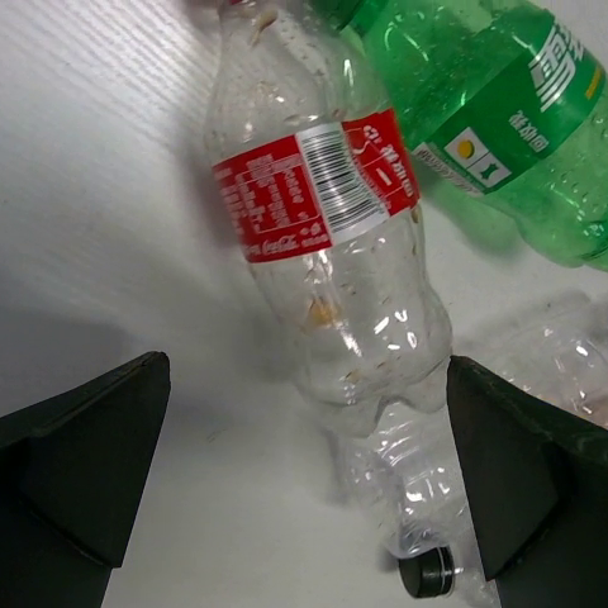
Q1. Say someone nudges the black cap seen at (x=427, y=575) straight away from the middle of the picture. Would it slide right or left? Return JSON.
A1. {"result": "right"}

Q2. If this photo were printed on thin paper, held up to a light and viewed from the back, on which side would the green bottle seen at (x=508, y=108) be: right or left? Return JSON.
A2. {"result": "left"}

